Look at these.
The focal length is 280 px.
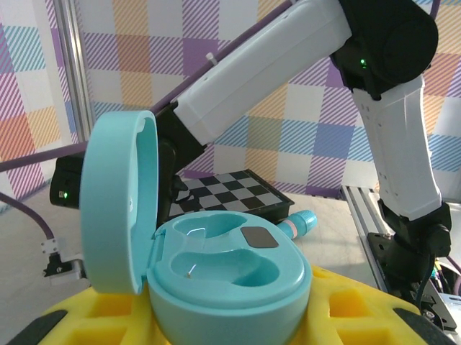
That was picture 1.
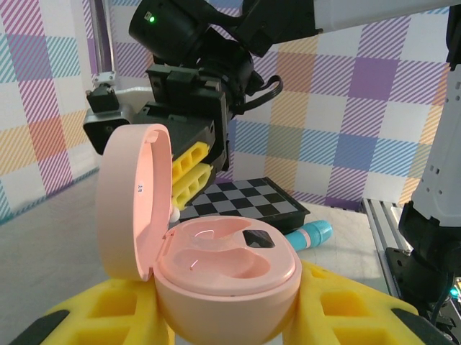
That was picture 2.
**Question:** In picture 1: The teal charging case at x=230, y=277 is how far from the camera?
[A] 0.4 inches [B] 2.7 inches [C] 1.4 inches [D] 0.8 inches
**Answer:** [B]

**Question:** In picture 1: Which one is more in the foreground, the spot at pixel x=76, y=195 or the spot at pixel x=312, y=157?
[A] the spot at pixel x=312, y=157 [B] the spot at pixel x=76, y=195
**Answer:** [B]

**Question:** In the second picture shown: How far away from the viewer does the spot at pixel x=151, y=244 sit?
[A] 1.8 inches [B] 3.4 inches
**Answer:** [B]

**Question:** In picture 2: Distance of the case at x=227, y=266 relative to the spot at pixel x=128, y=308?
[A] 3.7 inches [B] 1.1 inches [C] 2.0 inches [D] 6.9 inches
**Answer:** [B]

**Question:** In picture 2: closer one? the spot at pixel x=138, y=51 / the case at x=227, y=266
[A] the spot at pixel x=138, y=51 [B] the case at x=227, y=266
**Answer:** [B]

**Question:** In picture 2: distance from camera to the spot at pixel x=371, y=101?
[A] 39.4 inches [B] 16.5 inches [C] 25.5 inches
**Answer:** [C]

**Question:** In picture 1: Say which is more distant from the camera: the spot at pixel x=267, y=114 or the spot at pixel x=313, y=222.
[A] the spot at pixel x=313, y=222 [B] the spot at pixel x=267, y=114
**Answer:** [B]

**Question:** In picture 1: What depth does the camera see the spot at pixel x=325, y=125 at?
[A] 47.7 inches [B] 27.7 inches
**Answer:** [B]

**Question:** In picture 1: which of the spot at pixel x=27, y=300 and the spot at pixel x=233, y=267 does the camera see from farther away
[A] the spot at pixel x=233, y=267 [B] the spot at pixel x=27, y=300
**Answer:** [B]

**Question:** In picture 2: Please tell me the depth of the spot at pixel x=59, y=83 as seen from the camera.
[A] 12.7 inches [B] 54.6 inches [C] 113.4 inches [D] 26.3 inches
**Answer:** [D]

